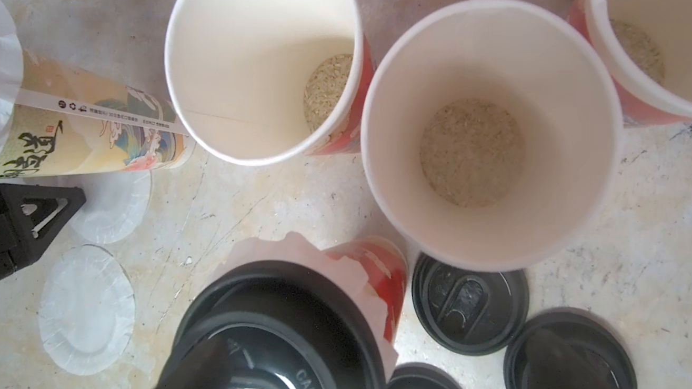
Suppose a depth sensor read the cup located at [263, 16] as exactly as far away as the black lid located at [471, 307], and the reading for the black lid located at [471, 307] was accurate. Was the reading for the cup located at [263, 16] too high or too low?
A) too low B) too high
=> B)
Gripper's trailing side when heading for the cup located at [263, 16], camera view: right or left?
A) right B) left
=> A)
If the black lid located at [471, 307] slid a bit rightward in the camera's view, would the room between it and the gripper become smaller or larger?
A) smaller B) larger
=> B)
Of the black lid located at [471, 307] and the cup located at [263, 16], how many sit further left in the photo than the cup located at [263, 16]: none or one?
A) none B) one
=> A)
